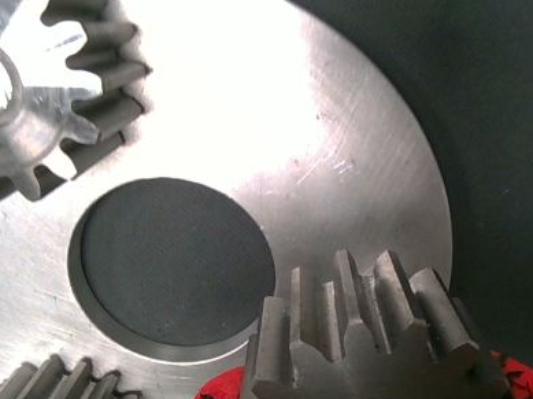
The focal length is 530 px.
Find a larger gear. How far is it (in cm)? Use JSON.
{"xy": [363, 379], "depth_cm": 7.4}
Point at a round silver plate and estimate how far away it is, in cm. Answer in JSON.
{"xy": [269, 113], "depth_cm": 11.6}
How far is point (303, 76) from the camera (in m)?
0.11
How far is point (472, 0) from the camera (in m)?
0.12
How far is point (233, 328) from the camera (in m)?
0.14
